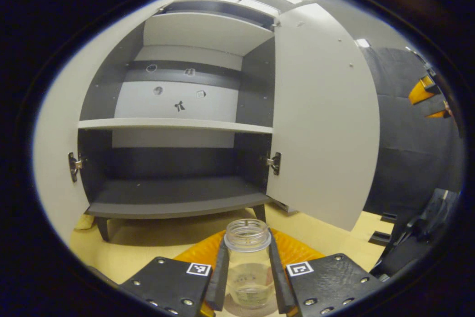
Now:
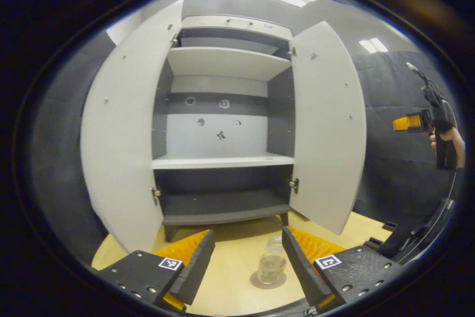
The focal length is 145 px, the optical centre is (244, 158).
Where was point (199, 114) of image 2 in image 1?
[158, 82]
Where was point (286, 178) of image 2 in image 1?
[261, 156]
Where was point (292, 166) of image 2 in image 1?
[270, 136]
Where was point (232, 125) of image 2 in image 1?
[195, 95]
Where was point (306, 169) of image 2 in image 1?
[290, 143]
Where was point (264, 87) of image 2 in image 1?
[239, 61]
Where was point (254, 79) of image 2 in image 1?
[228, 52]
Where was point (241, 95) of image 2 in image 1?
[211, 65]
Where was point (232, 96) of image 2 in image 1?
[200, 66]
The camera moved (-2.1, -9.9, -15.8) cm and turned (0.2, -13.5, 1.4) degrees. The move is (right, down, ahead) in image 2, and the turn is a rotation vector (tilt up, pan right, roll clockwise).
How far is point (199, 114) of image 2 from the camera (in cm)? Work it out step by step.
Match in image 1: (158, 82)
Lens distortion: too large to triangulate
Estimated depth ≈ 67.2 cm
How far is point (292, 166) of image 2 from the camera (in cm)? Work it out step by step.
Match in image 1: (270, 136)
Lens distortion: small
Without the rotation = (270, 136) rotated by (-0.2, 13.5, -1.4) degrees = (307, 134)
Parallax in y = 134 - 166 = -32 px
Pixels from centre = 134 - 158 = -24 px
Depth = (focal length · move down - pixels from centre · move ahead) / parallax = (145 · (-9.9) - (-24) · (-15.8)) / (-32) = (-1435.5 - 379.2) / (-32) = -1814.7 / (-32) = 56.7 cm
